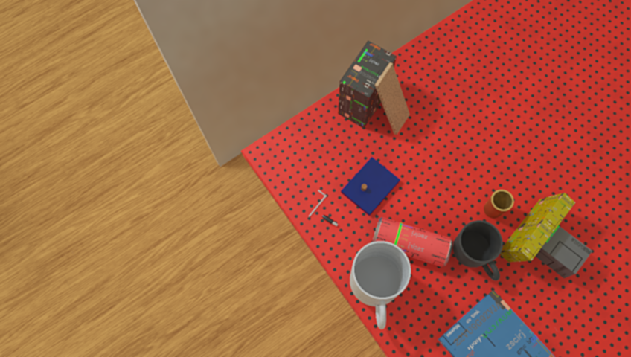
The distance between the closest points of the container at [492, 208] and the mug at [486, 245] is 0.029 metres.
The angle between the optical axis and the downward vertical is 18 degrees.
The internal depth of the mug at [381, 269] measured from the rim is 0.115 metres.
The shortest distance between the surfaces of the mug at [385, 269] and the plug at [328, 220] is 0.074 metres.
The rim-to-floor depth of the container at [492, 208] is 0.057 metres.
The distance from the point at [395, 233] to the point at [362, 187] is 0.110 metres.
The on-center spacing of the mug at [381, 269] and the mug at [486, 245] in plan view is 0.186 metres.
